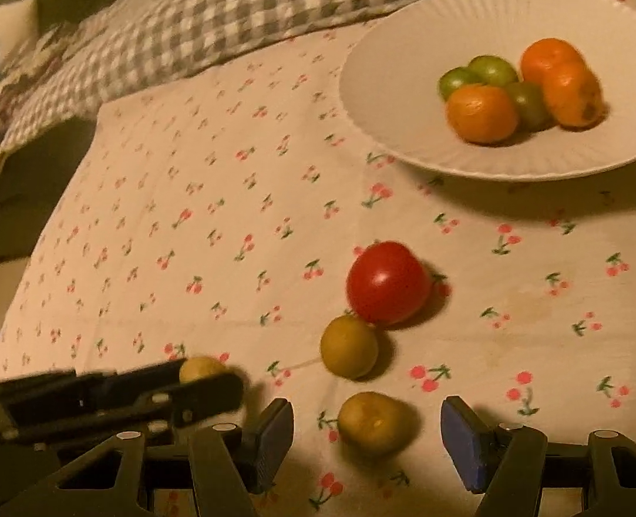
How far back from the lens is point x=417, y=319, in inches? I'd estimate 7.7 in.
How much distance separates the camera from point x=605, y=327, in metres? Its depth is about 0.154 m.
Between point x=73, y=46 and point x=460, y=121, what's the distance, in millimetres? Around 958 mm.
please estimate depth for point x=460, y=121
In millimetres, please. The camera is 205 mm from point x=460, y=121.
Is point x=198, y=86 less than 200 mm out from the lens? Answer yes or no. No
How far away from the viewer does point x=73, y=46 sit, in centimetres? Approximately 79.4 cm.
